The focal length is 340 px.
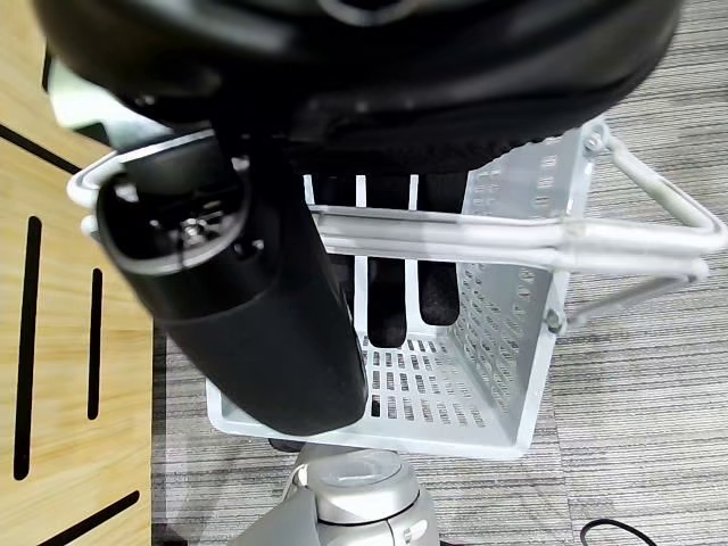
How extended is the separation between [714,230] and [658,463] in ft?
2.054

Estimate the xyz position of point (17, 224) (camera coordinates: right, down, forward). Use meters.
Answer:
(-0.375, -0.065, 0.374)

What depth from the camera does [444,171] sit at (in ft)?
0.300

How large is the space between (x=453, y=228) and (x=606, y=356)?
0.609m

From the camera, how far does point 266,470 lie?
24.21 inches

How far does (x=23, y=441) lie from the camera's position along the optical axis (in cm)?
35.0

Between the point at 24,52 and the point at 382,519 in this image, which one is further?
the point at 24,52

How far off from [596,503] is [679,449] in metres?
0.152

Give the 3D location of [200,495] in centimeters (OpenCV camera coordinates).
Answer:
(-29.1, 38.2, 62.3)

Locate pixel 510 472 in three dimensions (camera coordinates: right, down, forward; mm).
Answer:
(241, 306, 558)

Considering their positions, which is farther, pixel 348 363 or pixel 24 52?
pixel 24 52

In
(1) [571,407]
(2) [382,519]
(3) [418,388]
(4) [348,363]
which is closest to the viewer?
(4) [348,363]

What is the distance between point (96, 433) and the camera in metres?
0.437

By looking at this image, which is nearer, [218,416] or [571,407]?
[218,416]

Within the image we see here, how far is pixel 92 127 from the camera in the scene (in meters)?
0.054

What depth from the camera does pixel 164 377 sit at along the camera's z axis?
0.654m

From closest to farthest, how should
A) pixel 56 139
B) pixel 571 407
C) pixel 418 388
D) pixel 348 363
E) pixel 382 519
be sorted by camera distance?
1. pixel 348 363
2. pixel 382 519
3. pixel 418 388
4. pixel 56 139
5. pixel 571 407

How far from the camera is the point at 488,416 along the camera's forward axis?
27.8 cm

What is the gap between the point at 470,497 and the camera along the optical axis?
1.841 feet

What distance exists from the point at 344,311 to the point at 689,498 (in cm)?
73.4

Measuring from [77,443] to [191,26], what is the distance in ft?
1.756

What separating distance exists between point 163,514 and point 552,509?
66.9 centimetres

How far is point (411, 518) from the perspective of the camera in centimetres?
24.7
